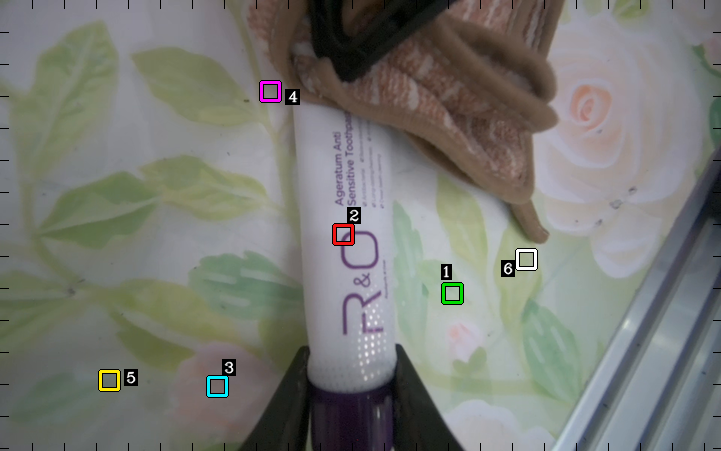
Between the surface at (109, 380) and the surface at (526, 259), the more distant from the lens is the surface at (526, 259).
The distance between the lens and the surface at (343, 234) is 9.0 cm.
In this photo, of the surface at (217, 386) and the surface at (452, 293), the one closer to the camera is the surface at (217, 386).
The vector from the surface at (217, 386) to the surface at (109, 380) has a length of 3.5 cm.
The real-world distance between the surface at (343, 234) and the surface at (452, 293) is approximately 5.8 cm.
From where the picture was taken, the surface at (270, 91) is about 10.5 cm away.
